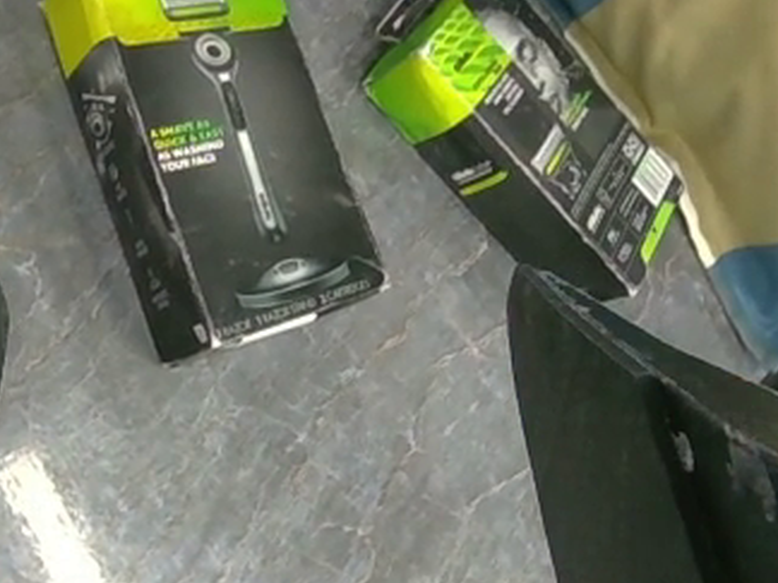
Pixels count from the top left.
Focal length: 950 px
(1) In a straight line, how far is the box at (238, 221) from the fingertips?
Solution: roughly 25.3cm
